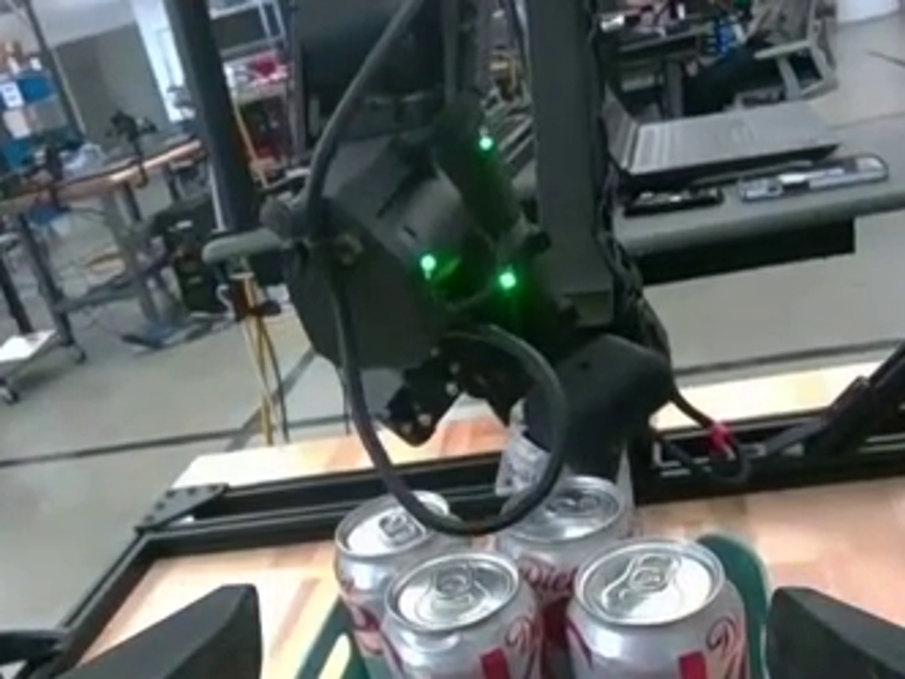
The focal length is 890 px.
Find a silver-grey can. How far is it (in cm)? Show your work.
Pixel: (464, 634)
Opposite edges: (393, 672), (543, 645)
Size in the image = √((543 - 393)² + (672 - 645)²) = 152 px
True size ≈ 5.8 cm
Depth = focal length × true size / size in the image = 890 × 5.8 / 152 = 34.0 cm
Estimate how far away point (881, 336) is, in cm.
270.3
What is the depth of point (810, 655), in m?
0.10
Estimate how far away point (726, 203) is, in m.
1.02
